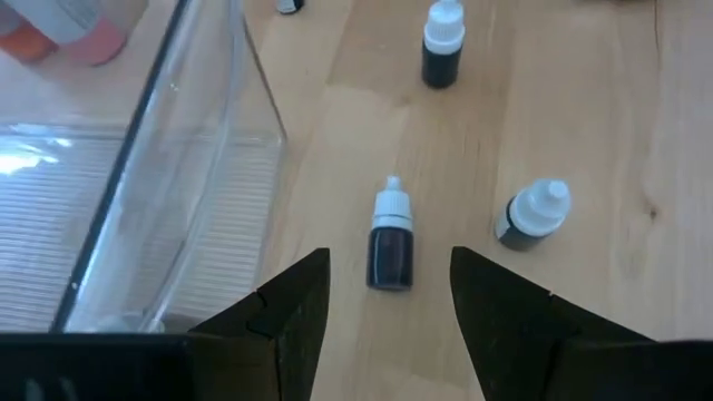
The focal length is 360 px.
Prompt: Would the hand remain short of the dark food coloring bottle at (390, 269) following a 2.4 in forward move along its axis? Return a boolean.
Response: false

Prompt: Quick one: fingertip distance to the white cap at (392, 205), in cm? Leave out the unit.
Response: 4.6

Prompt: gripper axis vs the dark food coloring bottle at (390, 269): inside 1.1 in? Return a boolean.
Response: true

